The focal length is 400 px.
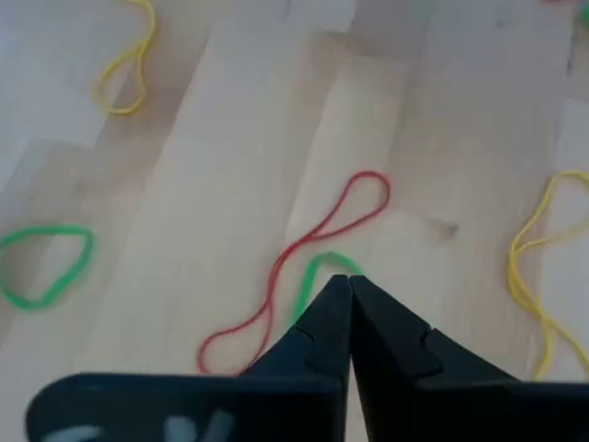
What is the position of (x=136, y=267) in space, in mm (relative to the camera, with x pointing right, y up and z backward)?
(-93, -27, -235)

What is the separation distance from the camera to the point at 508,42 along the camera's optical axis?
0.254 meters

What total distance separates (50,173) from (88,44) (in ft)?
0.330

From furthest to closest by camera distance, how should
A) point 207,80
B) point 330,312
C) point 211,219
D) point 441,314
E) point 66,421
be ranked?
point 207,80 → point 211,219 → point 441,314 → point 330,312 → point 66,421

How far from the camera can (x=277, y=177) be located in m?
0.243

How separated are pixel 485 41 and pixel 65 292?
1.001 ft

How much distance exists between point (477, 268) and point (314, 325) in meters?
0.171

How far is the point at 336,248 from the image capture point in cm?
22.6

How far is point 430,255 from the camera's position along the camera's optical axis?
0.220 m

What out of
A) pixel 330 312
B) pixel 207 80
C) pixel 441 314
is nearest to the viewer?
pixel 330 312

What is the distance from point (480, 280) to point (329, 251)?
0.274ft

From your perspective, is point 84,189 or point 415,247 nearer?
point 415,247

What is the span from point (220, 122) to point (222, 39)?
6.5 centimetres

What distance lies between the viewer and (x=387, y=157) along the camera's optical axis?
0.785ft

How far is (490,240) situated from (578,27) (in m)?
0.157

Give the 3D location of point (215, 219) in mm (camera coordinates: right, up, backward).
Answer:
(-47, 1, -239)

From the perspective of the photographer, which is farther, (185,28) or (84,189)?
(185,28)

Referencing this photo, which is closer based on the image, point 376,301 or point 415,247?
point 376,301

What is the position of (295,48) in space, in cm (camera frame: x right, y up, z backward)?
(0.1, 11.6, -26.8)

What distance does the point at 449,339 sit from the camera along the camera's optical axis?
69mm

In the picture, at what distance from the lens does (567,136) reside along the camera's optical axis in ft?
0.759

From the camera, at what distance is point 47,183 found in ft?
0.846

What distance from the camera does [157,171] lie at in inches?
9.93
